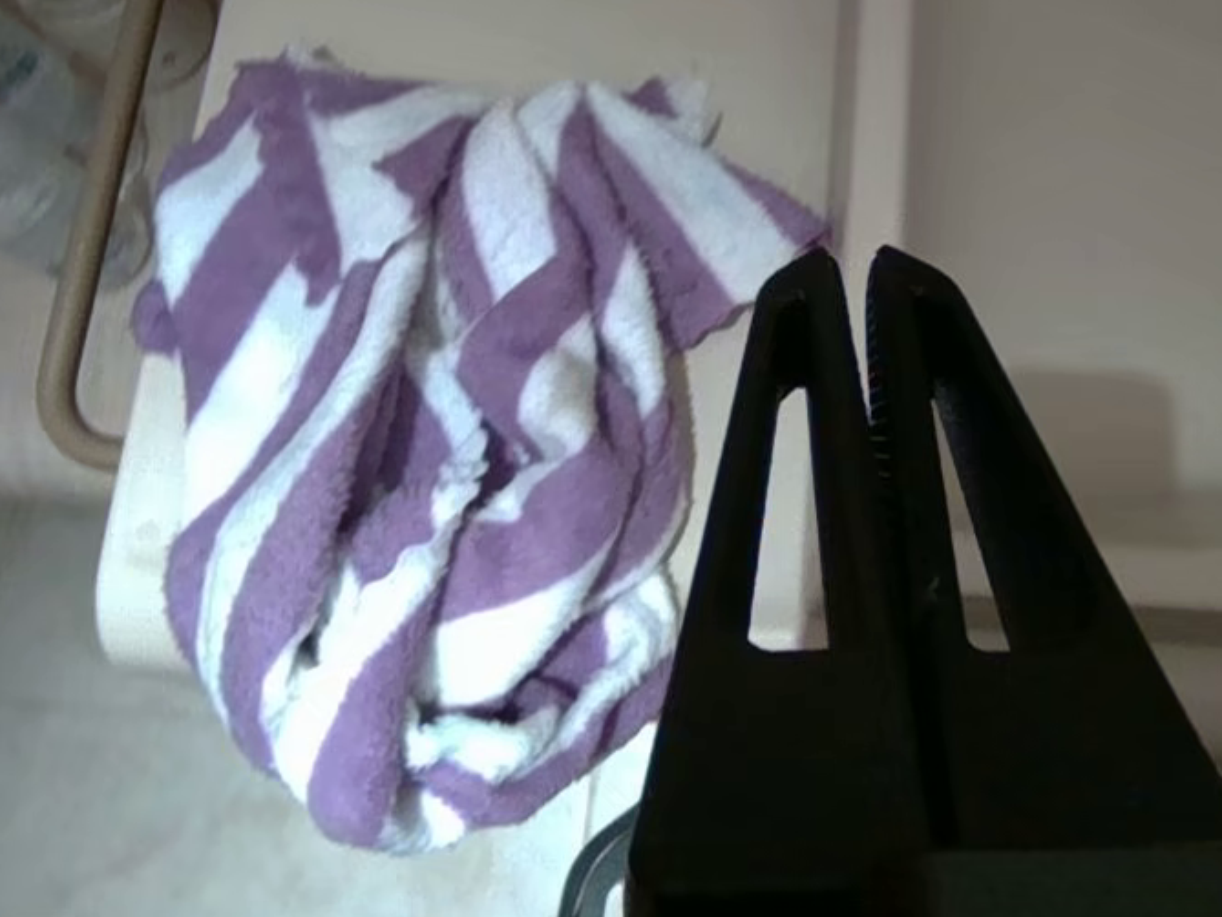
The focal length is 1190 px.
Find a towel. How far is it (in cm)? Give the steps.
Location: (437, 437)
Edge pixels: (444, 844), (493, 95)
Size in the image = √((493 − 444)² + (844 − 95)²) = 751 px
Actual size ≈ 21.4 cm
Depth = focal length × actual size / size in the image = 1190 × 21.4 / 751 = 33.9 cm
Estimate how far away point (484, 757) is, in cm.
30.4
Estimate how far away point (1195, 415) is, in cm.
40.8
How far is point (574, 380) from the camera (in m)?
0.327
